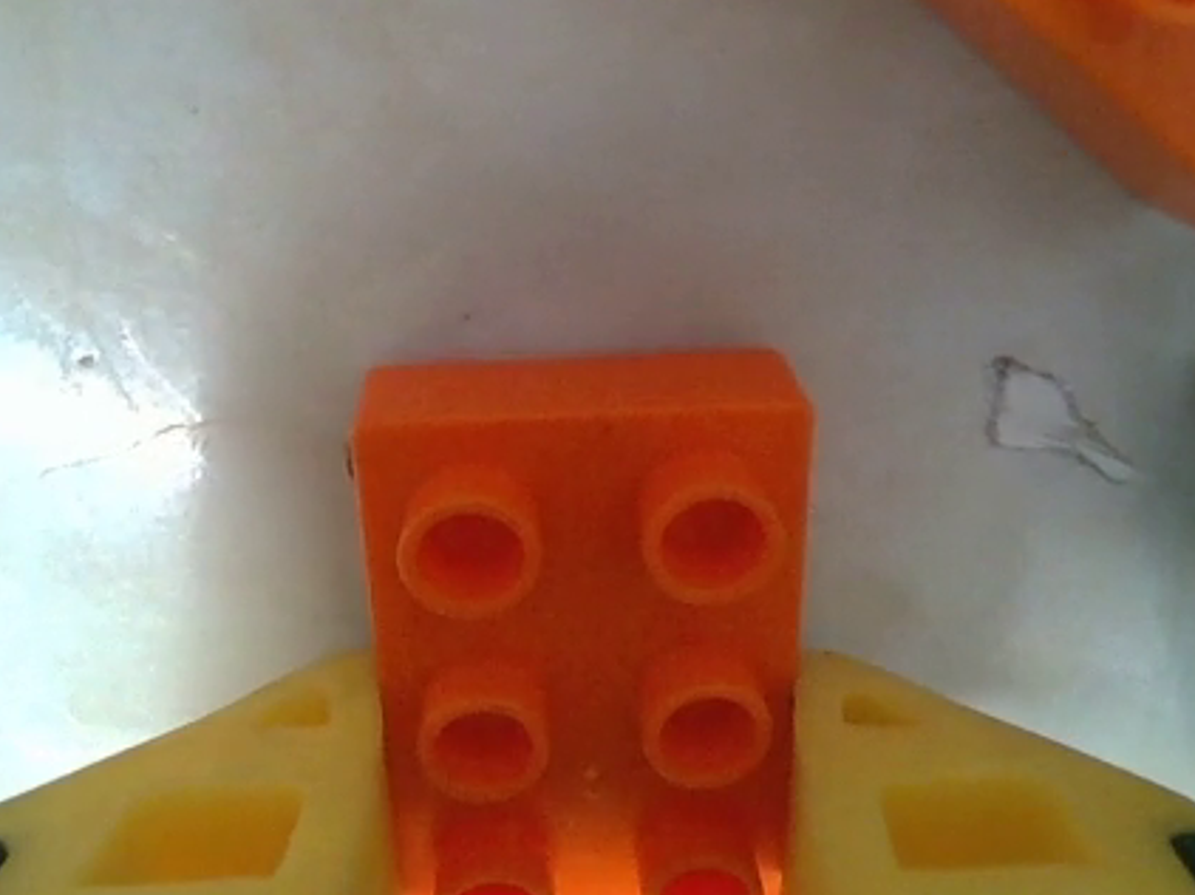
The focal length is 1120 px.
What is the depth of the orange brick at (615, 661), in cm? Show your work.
Actual size ≈ 3.0 cm
Edges: (380, 671), (796, 654)
Size in pixels = sqrt((796 - 380)^2 + (671 - 654)^2) = 416 px
Distance = focal length * actual size / size in pixels = 1120 * 3.0 / 416 = 8.1 cm
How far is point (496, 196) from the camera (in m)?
0.082
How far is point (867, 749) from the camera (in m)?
0.073
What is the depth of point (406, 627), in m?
0.078
